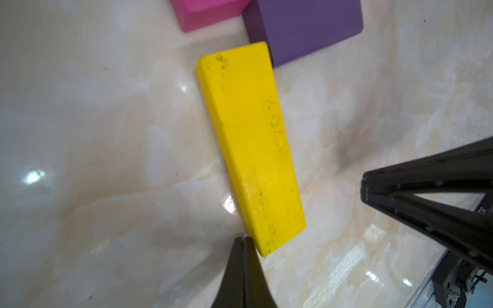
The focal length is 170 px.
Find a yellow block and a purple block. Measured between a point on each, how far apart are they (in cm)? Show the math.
Yellow block: pixel (235, 74), depth: about 6.8 cm
Purple block: pixel (298, 26), depth: about 7.9 cm
Difference in the image plane: about 3.8 cm
Depth difference = 7.9 - 6.8 = 1.1 cm
Total distance = sqrt(difference in the image plane^2 + depth difference^2) = sqrt(3.8^2 + 1.1^2) = 4.0 cm
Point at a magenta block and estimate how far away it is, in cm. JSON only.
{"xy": [197, 13], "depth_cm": 6.3}
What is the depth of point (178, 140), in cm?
7.8
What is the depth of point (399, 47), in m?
0.128
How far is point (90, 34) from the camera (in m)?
0.062
